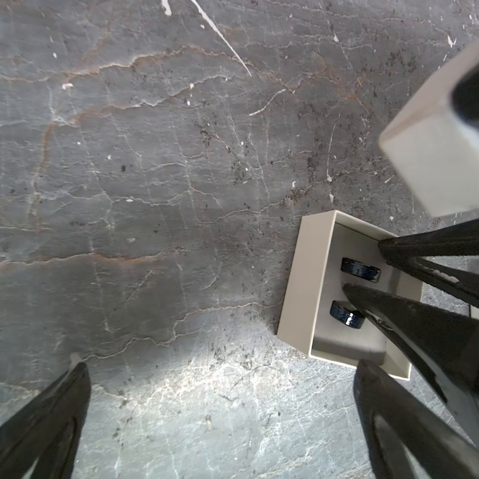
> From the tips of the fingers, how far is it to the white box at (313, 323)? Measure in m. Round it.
Distance is 0.06 metres.
